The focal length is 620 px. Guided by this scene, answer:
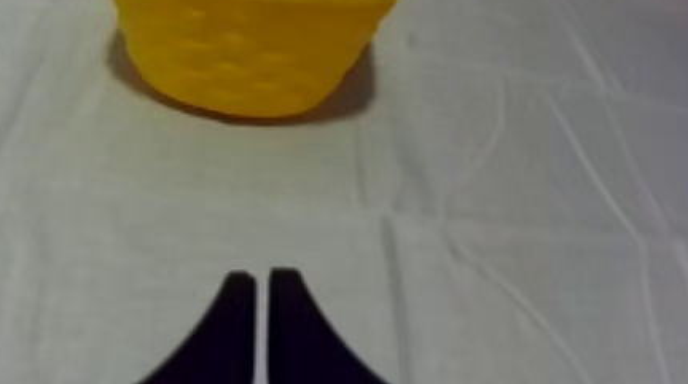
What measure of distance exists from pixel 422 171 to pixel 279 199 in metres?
0.097

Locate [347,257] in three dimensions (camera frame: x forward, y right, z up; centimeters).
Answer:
(32.7, 0.2, -3.4)

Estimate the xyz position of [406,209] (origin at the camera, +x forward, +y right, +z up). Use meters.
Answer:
(0.360, 0.037, -0.010)

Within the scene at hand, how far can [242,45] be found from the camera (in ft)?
1.064

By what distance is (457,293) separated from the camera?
1.078 feet

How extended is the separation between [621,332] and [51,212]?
12.93 inches

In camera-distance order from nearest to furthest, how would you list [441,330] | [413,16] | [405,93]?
[441,330], [405,93], [413,16]

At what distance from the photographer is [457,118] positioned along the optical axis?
430 mm

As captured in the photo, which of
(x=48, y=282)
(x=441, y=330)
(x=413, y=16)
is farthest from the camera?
(x=413, y=16)

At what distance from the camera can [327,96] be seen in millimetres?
412

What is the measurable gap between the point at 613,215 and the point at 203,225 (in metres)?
0.276

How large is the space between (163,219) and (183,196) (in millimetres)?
19

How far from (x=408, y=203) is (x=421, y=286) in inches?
2.31

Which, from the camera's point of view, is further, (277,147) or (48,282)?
(277,147)

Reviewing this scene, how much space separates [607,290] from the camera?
35.5 cm

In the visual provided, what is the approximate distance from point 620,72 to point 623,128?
0.095m

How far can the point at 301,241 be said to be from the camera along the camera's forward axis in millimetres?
327

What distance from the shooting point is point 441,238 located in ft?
1.156

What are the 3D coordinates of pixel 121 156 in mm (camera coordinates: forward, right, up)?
(334, -125, 20)

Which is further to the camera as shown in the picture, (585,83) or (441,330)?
(585,83)

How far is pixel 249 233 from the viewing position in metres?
0.322

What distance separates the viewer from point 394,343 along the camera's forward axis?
0.298 meters
